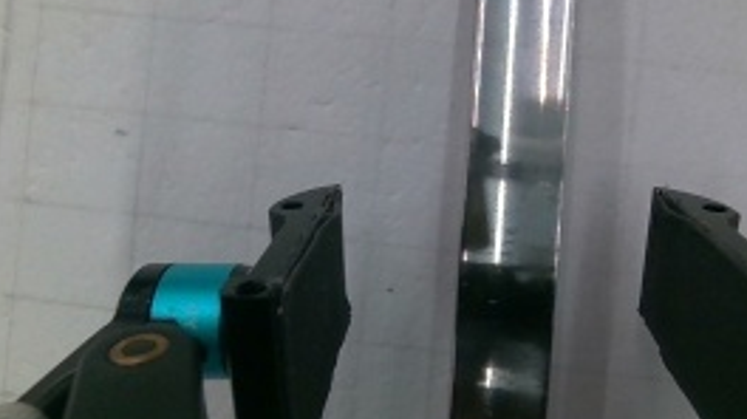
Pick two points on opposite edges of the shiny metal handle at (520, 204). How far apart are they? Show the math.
Actual size ≈ 1.3 cm
Edges: (466, 200), (559, 207)
Size in pixels = sqrt((559 - 466)^2 + (207 - 200)^2) = 93 px
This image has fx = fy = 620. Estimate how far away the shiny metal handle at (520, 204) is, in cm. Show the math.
Depth = focal length * actual size / size in pixels = 620 * 1.3 / 93 = 8.7 cm
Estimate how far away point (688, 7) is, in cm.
11.6
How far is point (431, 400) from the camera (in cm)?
11.9
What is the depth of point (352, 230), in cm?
12.0
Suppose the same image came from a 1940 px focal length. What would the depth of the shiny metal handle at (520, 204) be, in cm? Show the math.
Depth = focal length * actual size / size in pixels = 1940 * 1.3 / 93 = 27.1 cm
